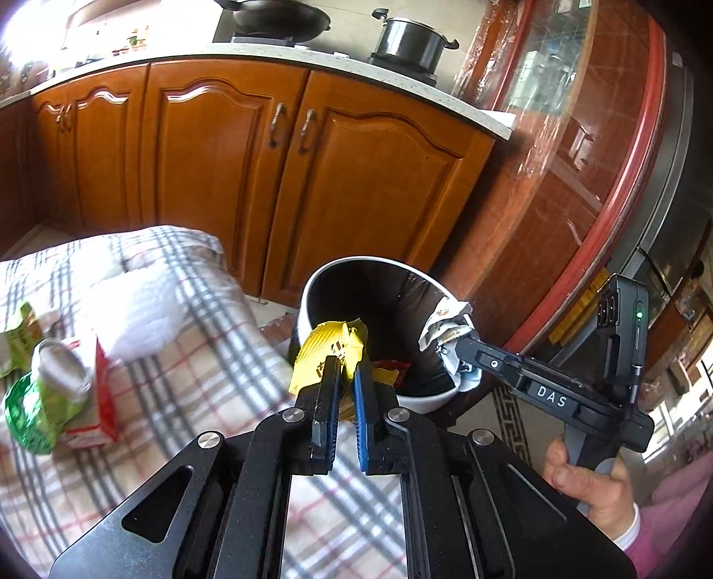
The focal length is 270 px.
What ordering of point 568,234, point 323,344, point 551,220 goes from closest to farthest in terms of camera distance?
1. point 323,344
2. point 568,234
3. point 551,220

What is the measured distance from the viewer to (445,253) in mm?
801

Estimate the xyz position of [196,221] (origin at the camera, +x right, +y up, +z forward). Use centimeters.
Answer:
(-42.8, 20.8, 69.8)

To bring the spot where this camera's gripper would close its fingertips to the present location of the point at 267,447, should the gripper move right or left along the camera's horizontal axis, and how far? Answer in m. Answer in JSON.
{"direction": "left", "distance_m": 0.019}

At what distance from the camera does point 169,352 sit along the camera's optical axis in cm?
19.6

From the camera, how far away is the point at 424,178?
592 millimetres

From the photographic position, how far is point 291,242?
732mm

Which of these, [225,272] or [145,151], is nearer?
[225,272]

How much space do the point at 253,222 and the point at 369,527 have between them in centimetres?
71.0

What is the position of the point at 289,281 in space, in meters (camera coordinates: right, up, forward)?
(-0.163, 0.035, 0.818)

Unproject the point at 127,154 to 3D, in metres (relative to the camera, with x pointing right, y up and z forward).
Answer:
(-0.645, 0.414, 0.551)

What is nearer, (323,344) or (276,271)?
(323,344)

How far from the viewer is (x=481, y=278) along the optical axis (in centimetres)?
60.7

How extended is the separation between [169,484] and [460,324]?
0.703 ft

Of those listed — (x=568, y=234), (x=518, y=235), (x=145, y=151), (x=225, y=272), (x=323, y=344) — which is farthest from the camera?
(x=145, y=151)

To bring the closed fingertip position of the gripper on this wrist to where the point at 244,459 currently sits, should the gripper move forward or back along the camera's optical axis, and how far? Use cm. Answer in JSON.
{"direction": "back", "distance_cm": 6.9}

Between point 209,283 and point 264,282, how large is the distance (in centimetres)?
58.1

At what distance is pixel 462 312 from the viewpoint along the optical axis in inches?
7.80

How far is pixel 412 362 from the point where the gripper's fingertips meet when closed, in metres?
0.280

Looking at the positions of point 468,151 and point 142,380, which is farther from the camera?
point 468,151

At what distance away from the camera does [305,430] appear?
0.072 meters

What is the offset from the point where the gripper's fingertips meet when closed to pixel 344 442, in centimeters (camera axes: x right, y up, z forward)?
(0.1, -7.5, 5.0)

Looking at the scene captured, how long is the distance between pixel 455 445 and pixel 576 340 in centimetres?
106.5

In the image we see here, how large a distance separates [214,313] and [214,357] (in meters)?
0.044

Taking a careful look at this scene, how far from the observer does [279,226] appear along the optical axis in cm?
70.0

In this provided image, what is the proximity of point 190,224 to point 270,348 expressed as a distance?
66.8cm

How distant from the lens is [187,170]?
1.968 ft
